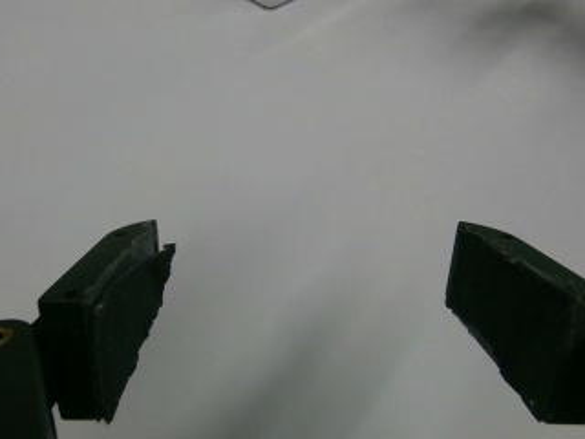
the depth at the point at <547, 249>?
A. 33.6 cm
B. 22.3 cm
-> B. 22.3 cm
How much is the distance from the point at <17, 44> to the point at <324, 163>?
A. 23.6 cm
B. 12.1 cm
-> A. 23.6 cm
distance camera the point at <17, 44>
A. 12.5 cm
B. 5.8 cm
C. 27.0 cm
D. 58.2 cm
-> C. 27.0 cm
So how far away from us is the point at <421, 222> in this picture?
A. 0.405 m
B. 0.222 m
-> B. 0.222 m
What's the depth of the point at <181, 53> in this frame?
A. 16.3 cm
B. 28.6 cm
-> B. 28.6 cm
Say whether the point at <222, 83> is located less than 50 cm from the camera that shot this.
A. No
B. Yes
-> B. Yes
